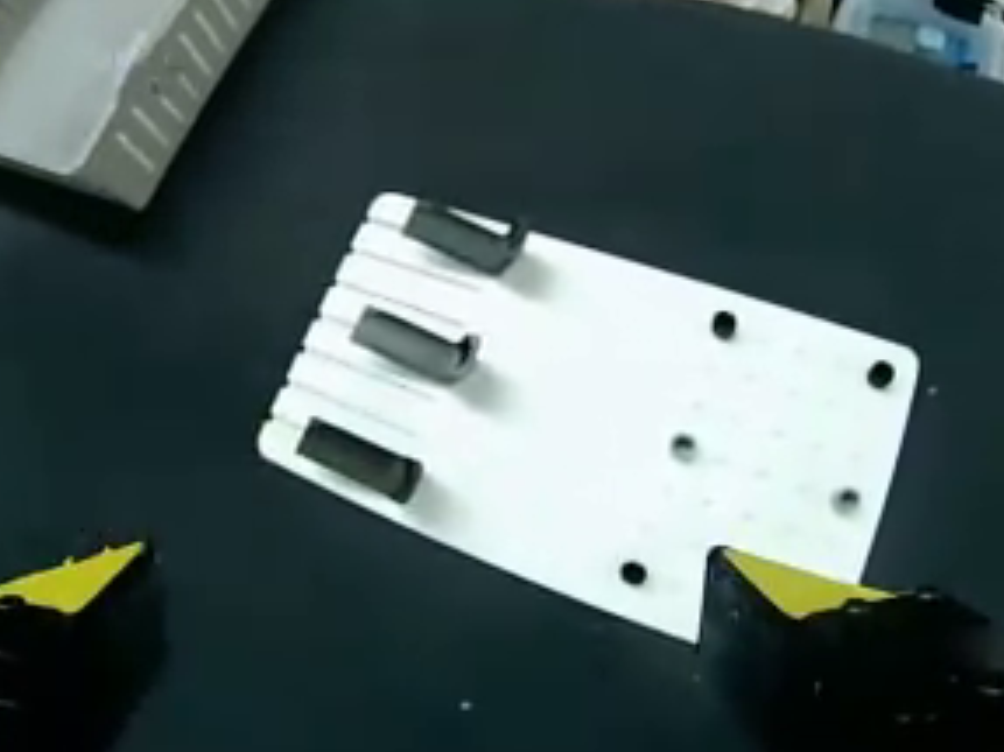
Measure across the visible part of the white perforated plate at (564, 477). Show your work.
Actual size ≈ 15.7 cm
Opposite edges: (536, 580), (637, 267)
Size in pixels = √((637 - 536)² + (580 - 267)²) = 329 px
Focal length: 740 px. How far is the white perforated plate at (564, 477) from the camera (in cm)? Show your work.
Depth = focal length · actual size / size in pixels = 740 · 15.7 / 329 = 35.3 cm
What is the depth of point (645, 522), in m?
0.31
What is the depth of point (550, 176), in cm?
39.7
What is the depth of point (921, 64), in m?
0.36
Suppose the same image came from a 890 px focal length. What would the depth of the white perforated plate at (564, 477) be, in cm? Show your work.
Depth = focal length · actual size / size in pixels = 890 · 15.7 / 329 = 42.5 cm
